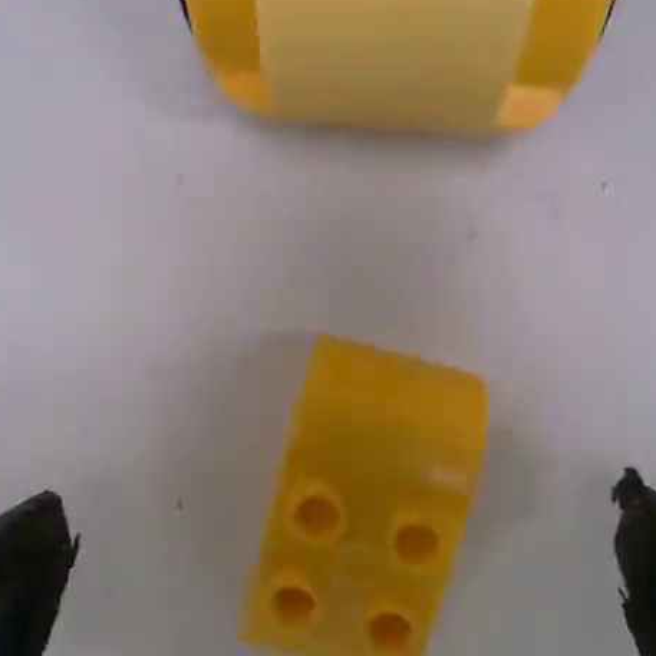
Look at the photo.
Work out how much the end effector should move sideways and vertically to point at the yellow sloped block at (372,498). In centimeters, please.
right: 0.4 centimetres, then up: 1.2 centimetres
